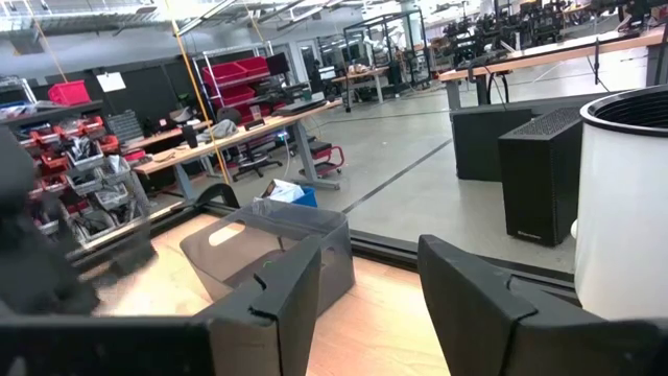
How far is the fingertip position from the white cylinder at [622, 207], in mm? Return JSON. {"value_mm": 96}
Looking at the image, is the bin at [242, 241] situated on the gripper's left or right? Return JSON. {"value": "left"}
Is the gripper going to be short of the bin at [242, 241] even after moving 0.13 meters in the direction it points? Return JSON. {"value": true}
